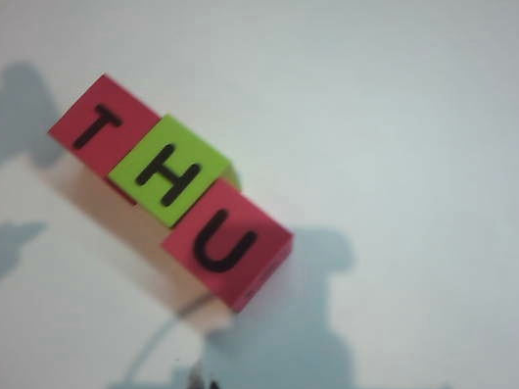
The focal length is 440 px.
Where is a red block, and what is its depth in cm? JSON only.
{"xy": [225, 241], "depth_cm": 23.0}
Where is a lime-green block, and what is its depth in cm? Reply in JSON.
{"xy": [190, 151], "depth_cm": 25.0}
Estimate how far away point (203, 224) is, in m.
0.234
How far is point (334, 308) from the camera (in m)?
0.263
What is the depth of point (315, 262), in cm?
27.2
